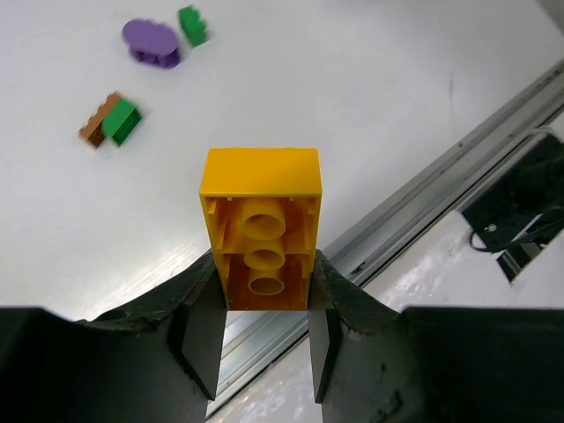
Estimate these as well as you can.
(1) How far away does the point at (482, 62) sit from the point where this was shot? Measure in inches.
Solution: 20.1 inches
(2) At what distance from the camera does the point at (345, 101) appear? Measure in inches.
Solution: 18.2 inches
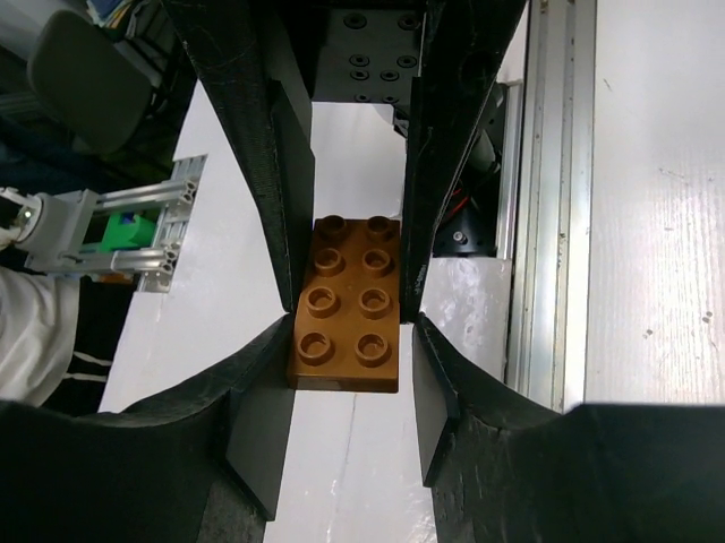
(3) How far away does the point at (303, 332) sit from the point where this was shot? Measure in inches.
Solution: 5.1 inches
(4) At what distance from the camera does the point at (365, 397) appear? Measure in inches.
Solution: 18.1 inches
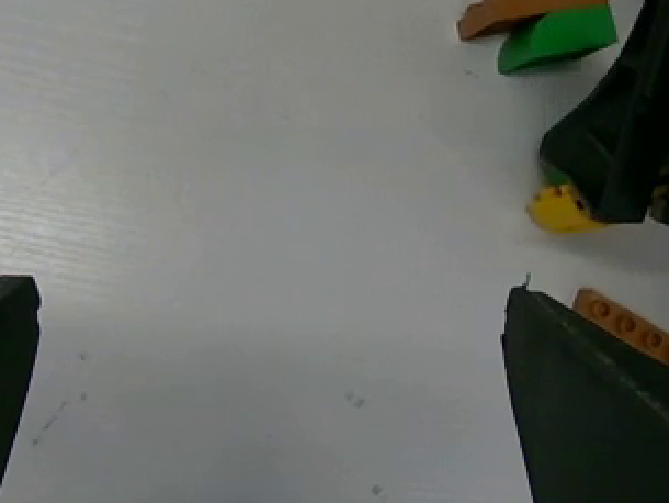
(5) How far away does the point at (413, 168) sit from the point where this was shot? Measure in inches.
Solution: 15.5 inches
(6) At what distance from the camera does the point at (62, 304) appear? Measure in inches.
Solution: 13.5 inches
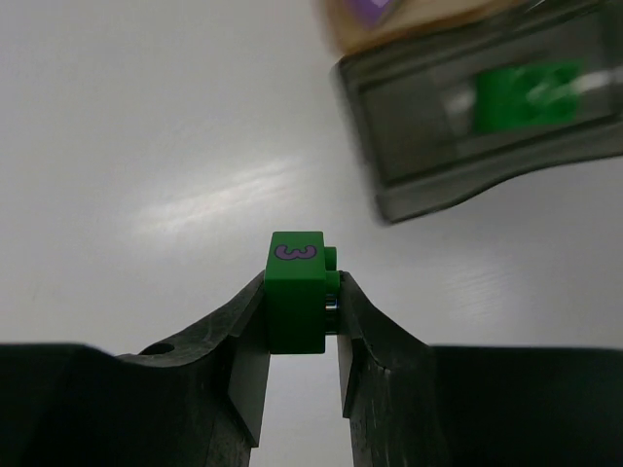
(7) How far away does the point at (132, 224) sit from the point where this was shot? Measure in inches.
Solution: 10.7 inches
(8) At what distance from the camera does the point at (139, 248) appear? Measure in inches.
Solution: 10.9 inches
